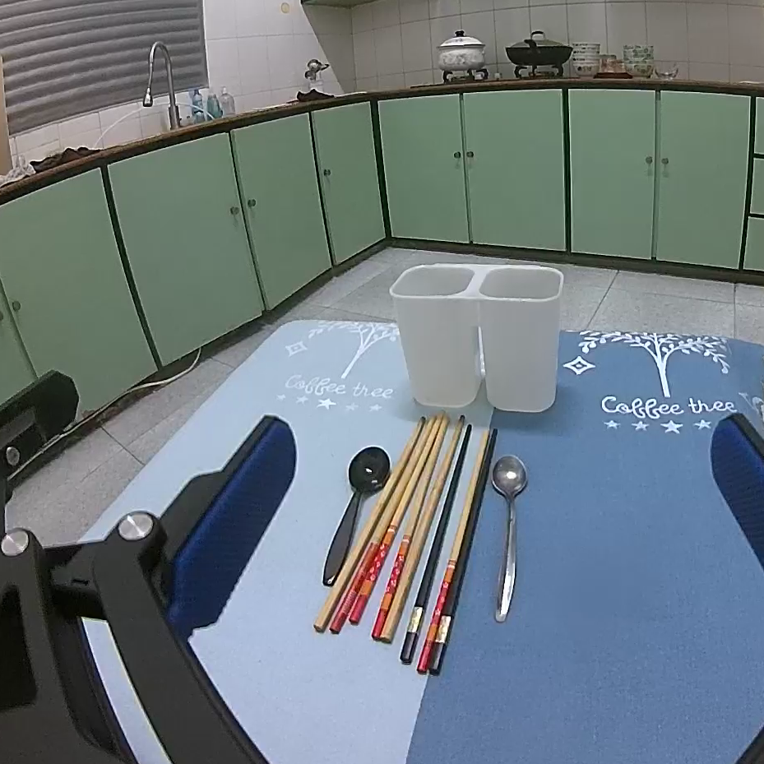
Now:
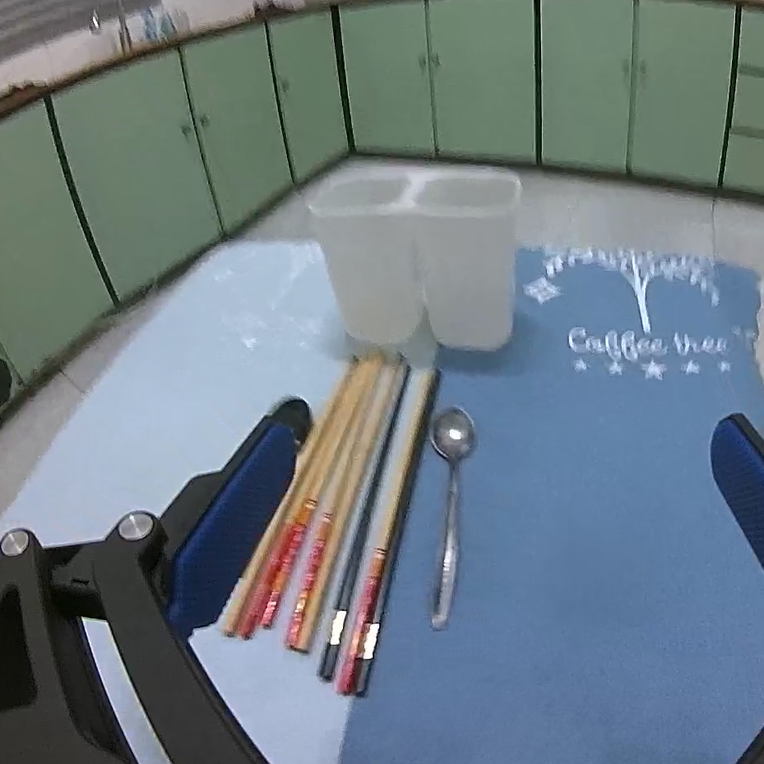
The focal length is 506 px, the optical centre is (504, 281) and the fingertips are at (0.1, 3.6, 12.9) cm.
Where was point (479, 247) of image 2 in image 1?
[532, 328]
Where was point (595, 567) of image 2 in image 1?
[626, 575]
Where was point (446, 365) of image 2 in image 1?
[500, 424]
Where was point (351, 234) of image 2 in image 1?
[425, 316]
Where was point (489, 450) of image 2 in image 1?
[537, 488]
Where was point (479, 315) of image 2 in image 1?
[530, 384]
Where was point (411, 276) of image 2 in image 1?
[473, 352]
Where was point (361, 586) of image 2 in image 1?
[436, 589]
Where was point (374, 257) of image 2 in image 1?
[444, 336]
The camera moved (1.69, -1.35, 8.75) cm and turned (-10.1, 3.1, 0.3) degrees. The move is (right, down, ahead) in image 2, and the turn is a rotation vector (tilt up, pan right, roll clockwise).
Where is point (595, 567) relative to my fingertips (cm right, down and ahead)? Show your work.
In image 1: (626, 575)
Lens distortion: too large to triangulate
Estimated depth ≈ 24.2 cm
Right of the camera ≈ 5.0 cm
Down from the camera ≈ 15.7 cm
Offset = (right, down, depth) − fingertips = (5.0, 15.7, 24.2) − (0.1, 3.6, 12.9) = (4.9, 12.1, 11.3) cm
If I closed now, would that point be between the fingertips? no
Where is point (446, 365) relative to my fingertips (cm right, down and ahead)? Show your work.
In image 1: (500, 424)
Lens distortion: too large to triangulate
Estimated depth ≈ 38.5 cm
Right of the camera = (x − centre x) × depth ÷ focal length = (446 − 504) × 38.5 ÷ 506 = -4.4 cm
Down from the camera = (y − centre y) × depth ÷ focal length = (365 − 281) × 38.5 ÷ 506 = 6.4 cm
Offset = (right, down, depth) − fingertips = (-4.4, 6.4, 38.5) − (0.1, 3.6, 12.9) = (-4.5, 2.8, 25.6) cm
If I closed now, would that point be between the fingertips? no
